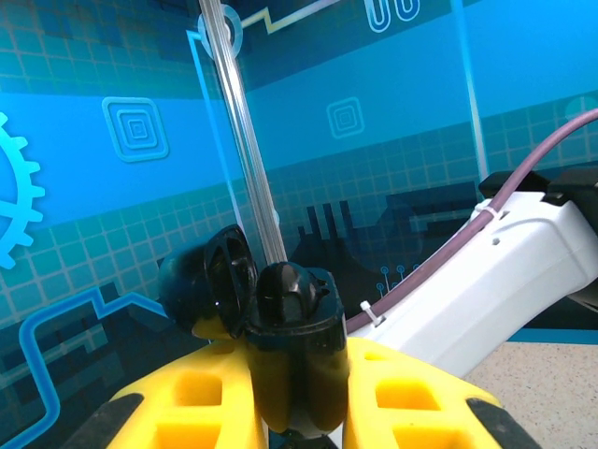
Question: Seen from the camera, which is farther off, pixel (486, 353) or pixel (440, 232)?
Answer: Pixel (440, 232).

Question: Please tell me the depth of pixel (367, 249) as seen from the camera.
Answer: Somewhere near 32.5 inches.

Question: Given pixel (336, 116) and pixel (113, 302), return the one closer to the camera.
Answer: The nearer one is pixel (113, 302).

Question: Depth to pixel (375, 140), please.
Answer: About 29.6 inches.

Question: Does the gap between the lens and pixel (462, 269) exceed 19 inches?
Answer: no

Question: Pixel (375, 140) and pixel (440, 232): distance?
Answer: Around 9.0 inches.

